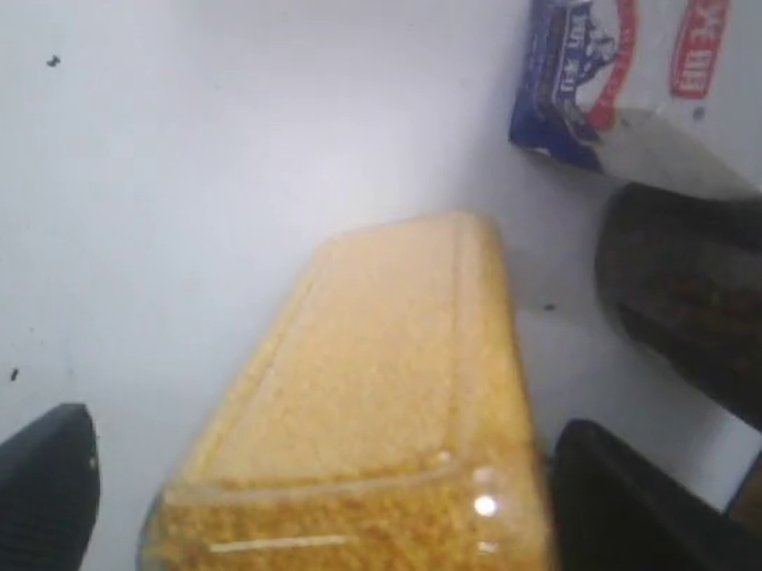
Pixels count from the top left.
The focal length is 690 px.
Measure how far the small white carton at column 620, row 71 is from the gripper's fingertips. (Unit: millimeters) Return JSON. Answer: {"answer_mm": 103}
